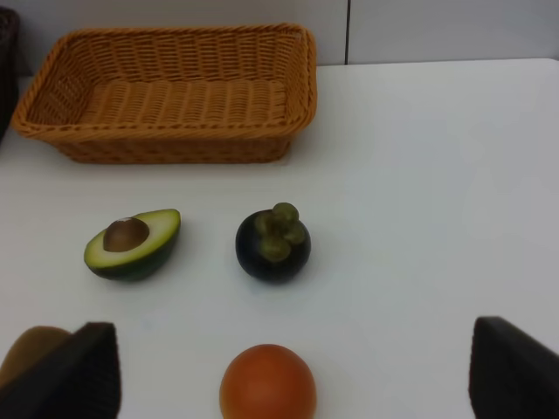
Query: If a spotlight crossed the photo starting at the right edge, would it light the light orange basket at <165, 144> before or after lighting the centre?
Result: after
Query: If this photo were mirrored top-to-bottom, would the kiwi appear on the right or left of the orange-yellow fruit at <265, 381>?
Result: left
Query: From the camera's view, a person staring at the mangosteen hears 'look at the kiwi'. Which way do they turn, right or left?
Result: left
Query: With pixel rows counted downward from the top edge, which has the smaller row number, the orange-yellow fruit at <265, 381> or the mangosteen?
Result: the mangosteen
